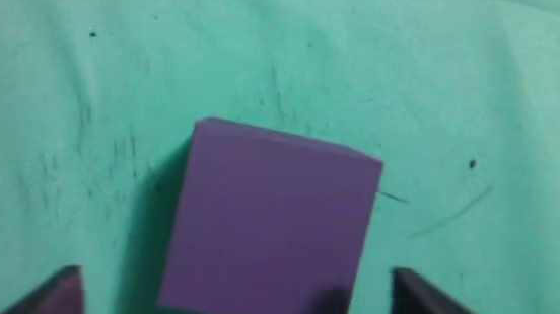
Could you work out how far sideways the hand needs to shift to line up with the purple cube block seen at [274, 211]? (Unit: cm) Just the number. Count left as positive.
-1.2
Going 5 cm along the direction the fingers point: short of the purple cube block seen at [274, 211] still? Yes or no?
no
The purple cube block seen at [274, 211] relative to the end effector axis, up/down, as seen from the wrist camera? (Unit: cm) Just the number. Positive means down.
-0.1
